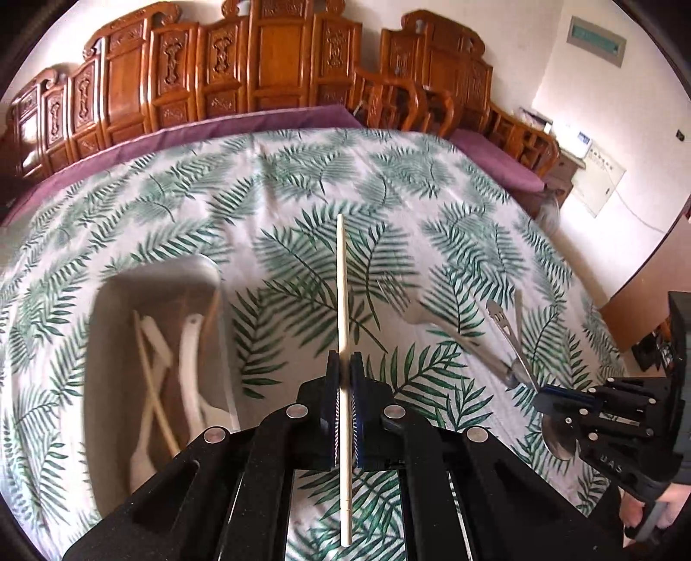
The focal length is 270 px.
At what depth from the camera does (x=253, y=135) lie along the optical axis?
44.9cm

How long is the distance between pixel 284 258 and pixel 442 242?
0.196 metres

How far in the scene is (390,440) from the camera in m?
0.071

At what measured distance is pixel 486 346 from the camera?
238mm

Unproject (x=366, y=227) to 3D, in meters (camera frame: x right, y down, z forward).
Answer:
(0.026, -0.081, 0.314)

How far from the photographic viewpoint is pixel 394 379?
0.683ft

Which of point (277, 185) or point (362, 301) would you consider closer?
point (362, 301)

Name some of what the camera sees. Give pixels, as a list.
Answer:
- chopstick (341, 281)
- tray (97, 345)

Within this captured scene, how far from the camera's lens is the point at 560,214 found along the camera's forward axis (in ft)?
4.242

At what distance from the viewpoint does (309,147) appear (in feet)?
1.417

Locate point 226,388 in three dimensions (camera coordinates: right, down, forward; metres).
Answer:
(-0.092, 0.073, 0.181)

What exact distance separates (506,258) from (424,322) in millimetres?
192

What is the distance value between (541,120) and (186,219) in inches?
76.64

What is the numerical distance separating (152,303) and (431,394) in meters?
0.259

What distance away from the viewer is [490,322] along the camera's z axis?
25.8 centimetres

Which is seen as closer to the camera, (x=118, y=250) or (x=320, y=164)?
(x=118, y=250)

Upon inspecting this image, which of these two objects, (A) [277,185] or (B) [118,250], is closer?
(B) [118,250]

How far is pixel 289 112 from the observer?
860mm
